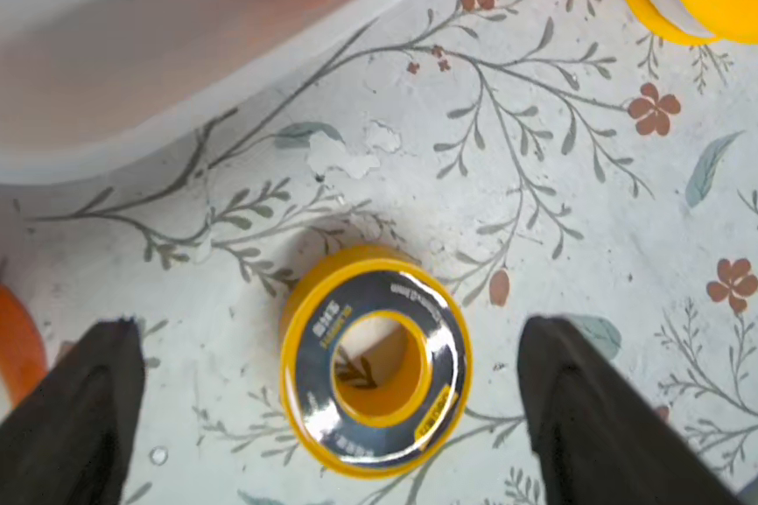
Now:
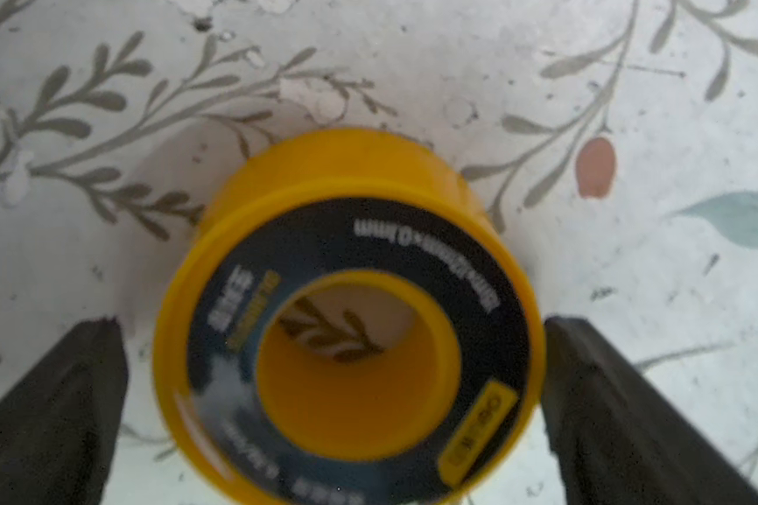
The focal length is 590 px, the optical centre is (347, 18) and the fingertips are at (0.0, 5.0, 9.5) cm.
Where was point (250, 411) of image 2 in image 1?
[322, 393]
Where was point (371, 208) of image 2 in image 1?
[399, 278]
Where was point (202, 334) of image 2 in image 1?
[308, 337]
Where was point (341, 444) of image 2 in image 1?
[367, 415]
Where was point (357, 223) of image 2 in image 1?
[392, 285]
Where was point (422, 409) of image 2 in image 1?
[409, 399]
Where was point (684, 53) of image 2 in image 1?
[542, 232]
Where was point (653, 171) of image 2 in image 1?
[527, 294]
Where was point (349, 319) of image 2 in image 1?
[364, 365]
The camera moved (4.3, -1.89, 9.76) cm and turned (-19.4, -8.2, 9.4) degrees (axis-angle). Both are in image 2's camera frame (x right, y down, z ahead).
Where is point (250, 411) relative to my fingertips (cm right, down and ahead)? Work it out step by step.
In image 1: (322, 393)
Lens distortion: small
Without the rotation = (322, 393) rotated by (19.4, 8.2, -9.4) degrees = (444, 150)
Disparity in y = 150 - 411 = -261 px
Pixels from centre = 150 - 18 = 132 px
Depth = (focal length × move down - pixels from centre × move ahead) / disparity = (590 × (-1.89) - 132 × 9.76) / (-261) = (-1115.1 - 1288.32) / (-261) = -2403.42 / (-261) = 9.2 cm
Right of the camera ≈ -1.5 cm
Down from the camera ≈ 5.8 cm
Offset = (right, down, depth) - fingertips = (-1.5, 5.8, 9.2) - (0.0, 5.0, 9.5) = (-1.5, 0.8, -0.3) cm
Would the fingertips close on that exact spot? yes
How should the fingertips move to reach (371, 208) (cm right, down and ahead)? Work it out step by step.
In image 1: (399, 278)
Lens distortion: small, but non-square pixels can throw off triangulation
Estimated depth ≈ 8.1 cm
Right of the camera = (x - centre x) × depth / focal length = (371 - 347) × 8.1 / 590 = 0.3 cm
Down from the camera = (y - centre y) × depth / focal length = (208 - 18) × 8.1 / 590 = 2.6 cm
Offset = (right, down, depth) - fingertips = (0.3, 2.6, 8.1) - (0.0, 5.0, 9.5) = (0.3, -2.4, -1.4) cm
Would the fingertips close on that exact spot? no
